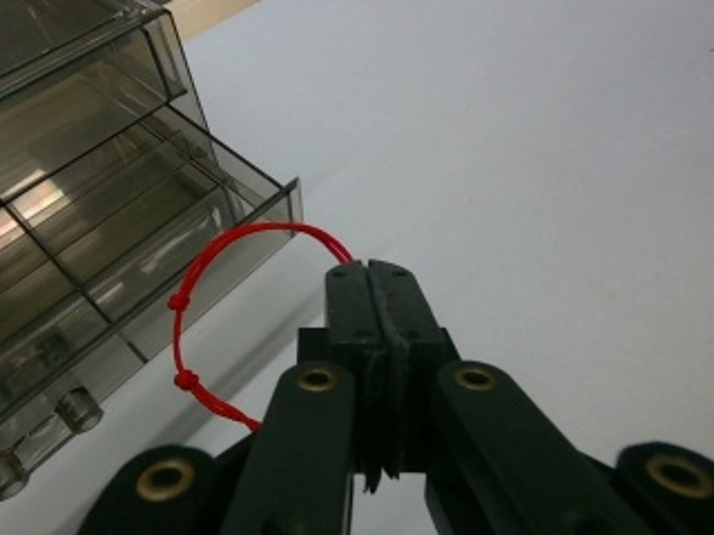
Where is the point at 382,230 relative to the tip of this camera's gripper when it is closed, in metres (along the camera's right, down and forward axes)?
(0.010, -0.026, 0.132)

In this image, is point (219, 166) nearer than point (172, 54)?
No

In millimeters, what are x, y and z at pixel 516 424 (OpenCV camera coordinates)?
(20, 20, 63)

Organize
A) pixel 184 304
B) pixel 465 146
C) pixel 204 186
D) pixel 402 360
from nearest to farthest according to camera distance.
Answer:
pixel 402 360 → pixel 184 304 → pixel 204 186 → pixel 465 146

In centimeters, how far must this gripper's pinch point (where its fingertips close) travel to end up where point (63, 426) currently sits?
10.2

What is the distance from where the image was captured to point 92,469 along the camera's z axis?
0.590 feet

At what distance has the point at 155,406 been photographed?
194 mm

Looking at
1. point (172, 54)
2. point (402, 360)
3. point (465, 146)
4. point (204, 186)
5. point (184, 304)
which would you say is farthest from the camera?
point (465, 146)

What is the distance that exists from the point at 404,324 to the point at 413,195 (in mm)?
182

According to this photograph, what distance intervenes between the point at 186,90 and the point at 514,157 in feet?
0.584

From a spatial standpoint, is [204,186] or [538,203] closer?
[204,186]

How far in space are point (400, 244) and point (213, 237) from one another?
0.297 feet

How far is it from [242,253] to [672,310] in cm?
18.8

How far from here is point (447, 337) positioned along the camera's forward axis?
87mm

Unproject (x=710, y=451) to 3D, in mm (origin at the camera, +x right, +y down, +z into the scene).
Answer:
(131, 68, 187)

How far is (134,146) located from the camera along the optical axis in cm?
21.2

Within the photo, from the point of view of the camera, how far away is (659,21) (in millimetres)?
352

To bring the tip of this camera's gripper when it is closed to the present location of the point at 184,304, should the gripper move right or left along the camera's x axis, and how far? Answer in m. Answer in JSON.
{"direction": "left", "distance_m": 0.058}

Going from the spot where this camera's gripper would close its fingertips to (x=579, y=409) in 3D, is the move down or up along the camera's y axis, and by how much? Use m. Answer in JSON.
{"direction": "down", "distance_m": 0.048}

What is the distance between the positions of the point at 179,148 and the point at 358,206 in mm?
93

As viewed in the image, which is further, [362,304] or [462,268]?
[462,268]

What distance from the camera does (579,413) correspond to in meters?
0.195

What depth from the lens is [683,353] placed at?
209 mm

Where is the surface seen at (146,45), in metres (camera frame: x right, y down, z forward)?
(-0.075, -0.078, 0.166)

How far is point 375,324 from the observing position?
87 millimetres

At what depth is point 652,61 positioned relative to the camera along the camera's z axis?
12.84 inches

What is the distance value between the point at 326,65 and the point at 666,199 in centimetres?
21.7
